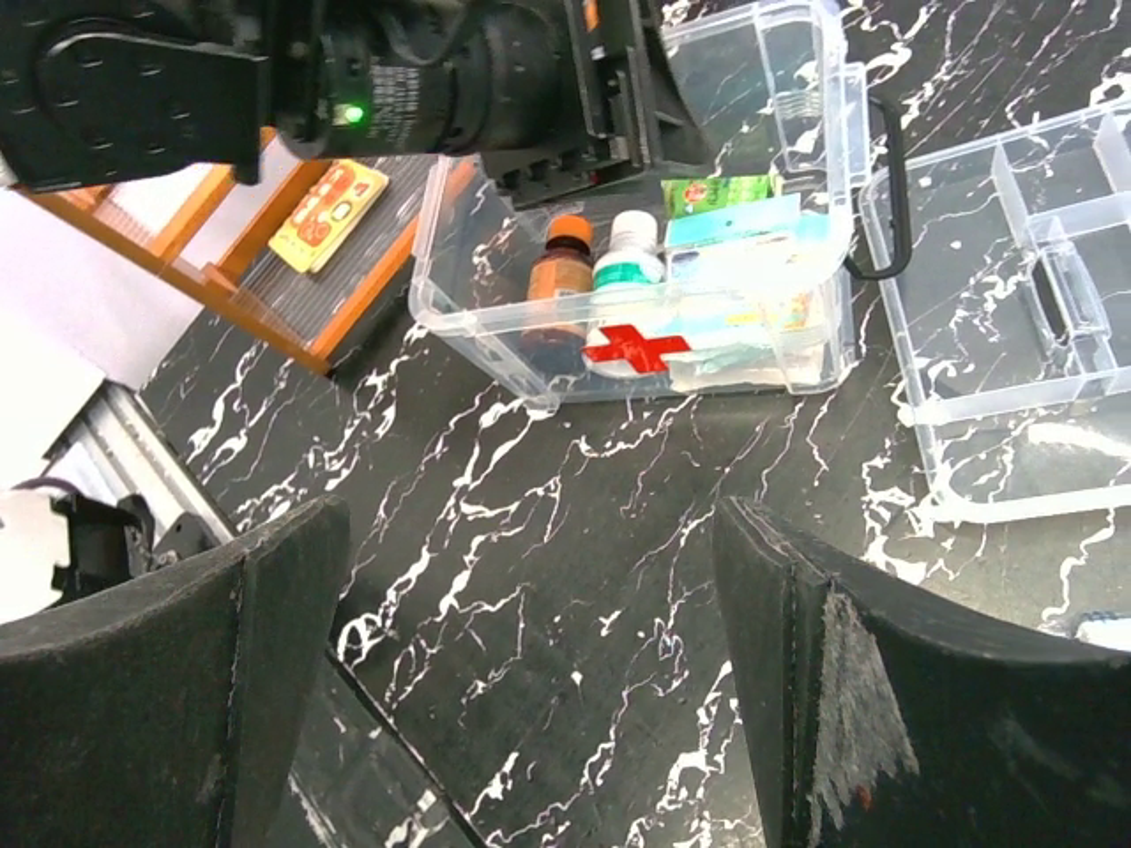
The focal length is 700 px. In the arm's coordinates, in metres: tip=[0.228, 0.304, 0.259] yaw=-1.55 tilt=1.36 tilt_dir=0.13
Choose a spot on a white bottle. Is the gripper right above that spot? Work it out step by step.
White bottle: pixel (630, 269)
Going straight down, the gripper lands at: (750, 653)
Offset right in the picture ≈ -0.034 m
Offset up in the picture ≈ 0.214 m
Picture right, in the arm's axes = (cos(yaw), sin(yaw)) = (cos(-1.55), sin(-1.55)) = (0.021, -1.000)
Picture up, in the arm's axes = (-sin(yaw), cos(yaw)) = (1.000, 0.021)
Move = offset right × picture right + offset up × picture up = -0.034 × (0.021, -1.000) + 0.214 × (1.000, 0.021) = (0.213, 0.038) m
Target = tip + move = (0.228, 0.304) + (0.213, 0.038) = (0.441, 0.342) m
Length of the move = √(0.213² + 0.038²) = 0.216 m
Lined up (within 0.02 m)? 0.216 ≥ 0.02, so no
